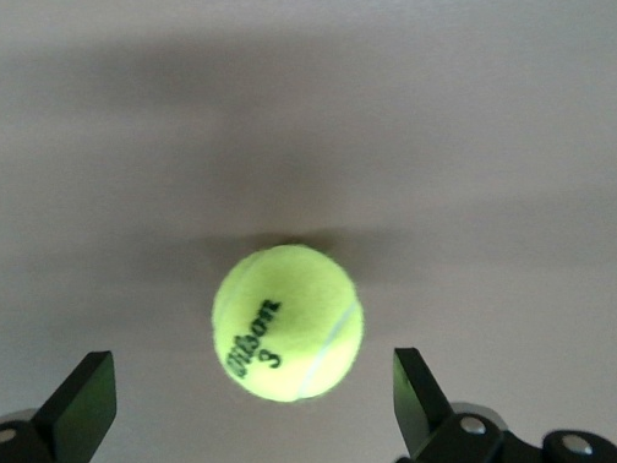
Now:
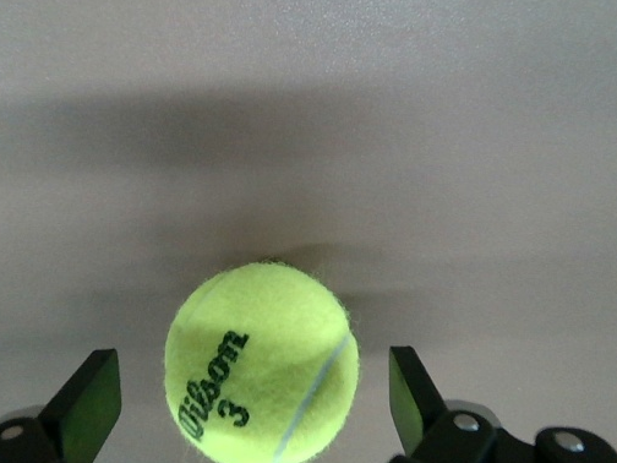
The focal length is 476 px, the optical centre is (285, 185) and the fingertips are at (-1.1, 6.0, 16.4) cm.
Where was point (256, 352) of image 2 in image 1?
[286, 315]
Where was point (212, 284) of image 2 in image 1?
[249, 262]
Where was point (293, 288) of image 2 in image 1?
[312, 266]
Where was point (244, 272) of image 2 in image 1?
[274, 253]
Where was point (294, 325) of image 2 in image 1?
[314, 295]
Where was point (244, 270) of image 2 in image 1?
[273, 251]
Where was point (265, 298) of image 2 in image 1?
[291, 274]
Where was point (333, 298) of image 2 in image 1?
[343, 273]
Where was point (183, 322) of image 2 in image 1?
[228, 292]
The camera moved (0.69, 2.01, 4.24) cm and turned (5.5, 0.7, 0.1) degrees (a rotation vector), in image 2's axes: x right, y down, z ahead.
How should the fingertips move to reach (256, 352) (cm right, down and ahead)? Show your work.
Match in image 1: (286, 315)
Lens distortion: small
Without the rotation = (286, 315) rotated by (-5.5, -0.7, -0.1) degrees = (280, 366)
Shift in x = 280 − 256 = 24 px
Pixels from centre = 280 − 285 = -5 px
Depth = (focal length × move right − pixels from centre × move ahead) ÷ shift = (476 × 0.69 − (-5) × 4.24) ÷ 24 = (328.44 − (-21.2)) ÷ 24 = 349.64 ÷ 24 = 14.6 cm
Right of the camera = (x − centre x) × depth ÷ focal length = (256 − 285) × 14.6 ÷ 476 = -0.9 cm
Down from the camera = (y − centre y) × depth ÷ focal length = (352 − 185) × 14.6 ÷ 476 = 5.1 cm
Offset = (right, down, depth) − fingertips = (-0.9, 5.1, 14.6) − (-1.1, 6.0, 16.4) = (0.2, -0.9, -1.8) cm
Is that point where the fingertips would close? maybe
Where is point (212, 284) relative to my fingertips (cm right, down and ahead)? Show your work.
Match in image 1: (249, 262)
Lens distortion: small
Without the rotation = (249, 262) rotated by (-5.5, -0.7, -0.1) degrees = (243, 310)
Shift in x = 243 − 212 = 31 px
Pixels from centre = 243 − 285 = -42 px
Depth = (focal length × move right − pixels from centre × move ahead) ÷ shift = (476 × 0.69 − (-42) × 4.24) ÷ 31 = (328.44 − (-178.08)) ÷ 31 = 506.52 ÷ 31 = 16.3 cm
Right of the camera = (x − centre x) × depth ÷ focal length = (212 − 285) × 16.3 ÷ 476 = -2.5 cm
Down from the camera = (y − centre y) × depth ÷ focal length = (284 − 185) × 16.3 ÷ 476 = 3.4 cm
Offset = (right, down, depth) − fingertips = (-2.5, 3.4, 16.3) − (-1.1, 6.0, 16.4) = (-1.4, -2.6, -0.1) cm
Is that point where the fingertips would close? no
